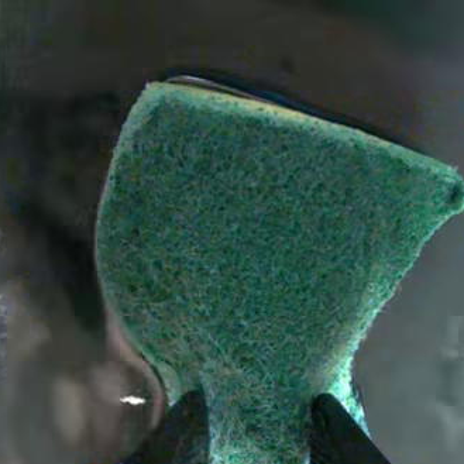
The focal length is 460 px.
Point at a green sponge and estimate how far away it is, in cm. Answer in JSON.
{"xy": [272, 212], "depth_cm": 8.2}
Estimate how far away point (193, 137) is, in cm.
7.9
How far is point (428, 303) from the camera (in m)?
0.12
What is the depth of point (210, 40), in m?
0.10
